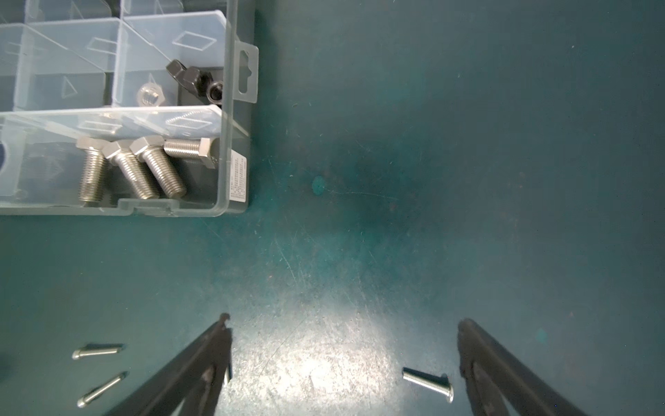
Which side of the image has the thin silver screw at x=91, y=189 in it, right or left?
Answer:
left
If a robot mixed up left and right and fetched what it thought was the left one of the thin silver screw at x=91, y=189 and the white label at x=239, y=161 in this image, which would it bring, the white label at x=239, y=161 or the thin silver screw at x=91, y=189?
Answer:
the white label
